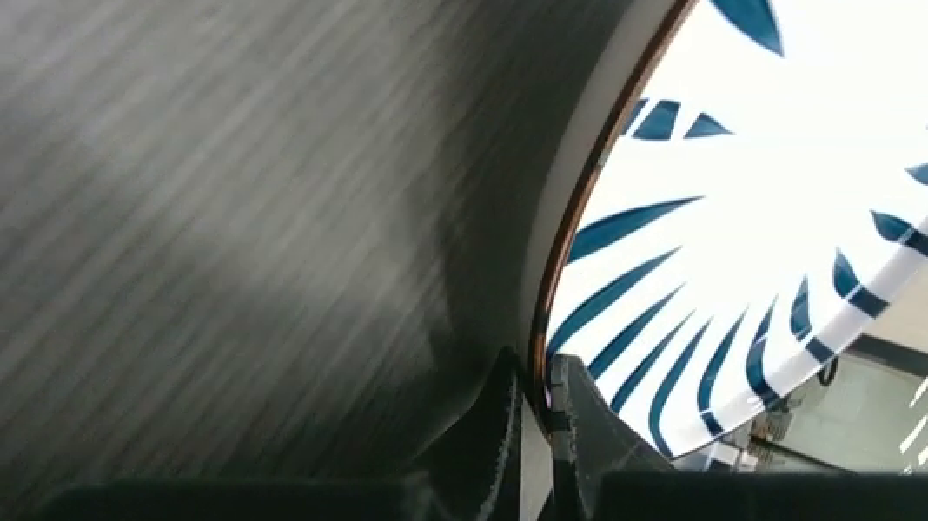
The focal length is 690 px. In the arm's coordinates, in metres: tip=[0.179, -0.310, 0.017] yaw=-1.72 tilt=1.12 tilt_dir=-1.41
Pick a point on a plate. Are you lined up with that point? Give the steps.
Plate: pixel (802, 153)
Spot straight below the gripper: (503, 348)
Offset right in the image ~ 0.063 m
Offset up in the image ~ 0.033 m
Image right, in the arm's axes = (cos(yaw), sin(yaw)) = (cos(-1.72), sin(-1.72)) = (-0.149, -0.989)
Image up, in the arm's axes = (-sin(yaw), cos(yaw)) = (0.989, -0.149)
Move = offset right * image right + offset up * image up = 0.063 * (-0.149, -0.989) + 0.033 * (0.989, -0.149) = (0.023, -0.067) m
New position = tip + move = (0.179, -0.310) + (0.023, -0.067) = (0.202, -0.377) m
Distance to move = sqrt(0.023**2 + (-0.067)**2) = 0.071 m
Lined up (within 0.02 m)? 0.071 >= 0.02, so no
